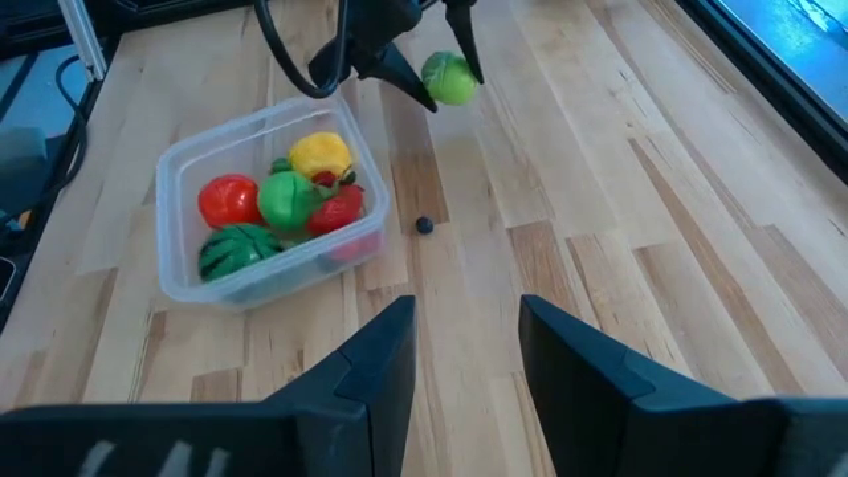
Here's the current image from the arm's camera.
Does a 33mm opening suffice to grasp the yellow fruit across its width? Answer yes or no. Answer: No.
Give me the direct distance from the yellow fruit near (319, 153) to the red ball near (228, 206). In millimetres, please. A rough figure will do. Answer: 91mm.
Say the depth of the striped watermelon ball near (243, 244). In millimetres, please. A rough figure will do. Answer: 321mm.
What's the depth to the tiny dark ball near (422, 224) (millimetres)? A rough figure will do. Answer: 379mm.
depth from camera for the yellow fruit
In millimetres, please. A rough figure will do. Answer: 390mm.
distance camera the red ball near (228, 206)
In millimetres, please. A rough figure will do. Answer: 363mm.
